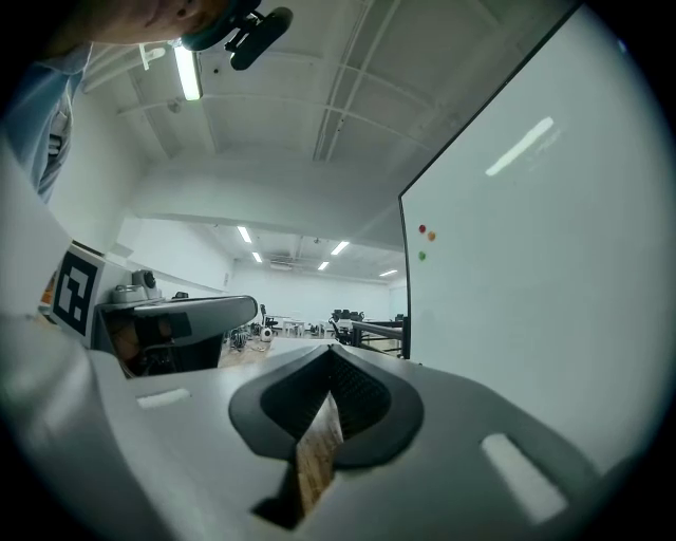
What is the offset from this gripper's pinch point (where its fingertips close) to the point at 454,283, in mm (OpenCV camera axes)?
(341, -8, 292)

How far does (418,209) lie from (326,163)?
232.7 centimetres

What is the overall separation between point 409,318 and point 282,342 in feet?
4.815

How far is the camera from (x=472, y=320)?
32.6 centimetres

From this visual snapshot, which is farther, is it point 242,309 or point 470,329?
point 470,329

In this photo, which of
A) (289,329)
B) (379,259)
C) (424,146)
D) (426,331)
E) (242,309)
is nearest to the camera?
(242,309)

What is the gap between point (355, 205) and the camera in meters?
2.346

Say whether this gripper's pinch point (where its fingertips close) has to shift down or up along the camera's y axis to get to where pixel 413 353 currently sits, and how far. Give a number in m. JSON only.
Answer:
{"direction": "down", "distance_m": 0.269}

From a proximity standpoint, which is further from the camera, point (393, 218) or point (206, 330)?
point (393, 218)

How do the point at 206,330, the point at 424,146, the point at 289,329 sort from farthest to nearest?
the point at 289,329 > the point at 424,146 > the point at 206,330

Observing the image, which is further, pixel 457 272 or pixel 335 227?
pixel 335 227

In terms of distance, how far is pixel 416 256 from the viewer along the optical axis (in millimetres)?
582

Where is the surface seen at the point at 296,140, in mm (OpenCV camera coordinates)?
(-619, -1874, 1922)

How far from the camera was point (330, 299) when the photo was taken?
5879 millimetres

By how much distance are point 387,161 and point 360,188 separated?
2.398 feet

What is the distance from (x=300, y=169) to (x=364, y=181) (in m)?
1.072

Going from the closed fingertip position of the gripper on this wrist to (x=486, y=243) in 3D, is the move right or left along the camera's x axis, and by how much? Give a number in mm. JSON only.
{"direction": "right", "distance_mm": 372}

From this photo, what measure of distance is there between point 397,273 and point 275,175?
522.4 cm

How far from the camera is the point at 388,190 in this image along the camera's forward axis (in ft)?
8.490

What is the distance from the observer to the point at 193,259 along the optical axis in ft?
11.636

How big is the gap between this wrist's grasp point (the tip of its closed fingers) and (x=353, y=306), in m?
5.989

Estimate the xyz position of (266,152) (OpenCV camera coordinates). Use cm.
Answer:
(-112.5, -180.8, 205.1)

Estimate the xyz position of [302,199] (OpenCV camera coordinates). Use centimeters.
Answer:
(-50.6, -96.9, 210.8)

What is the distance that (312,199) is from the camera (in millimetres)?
2151

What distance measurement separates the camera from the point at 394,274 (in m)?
5.937

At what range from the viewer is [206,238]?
13.027 feet

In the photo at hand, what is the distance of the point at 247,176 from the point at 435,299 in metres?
2.585
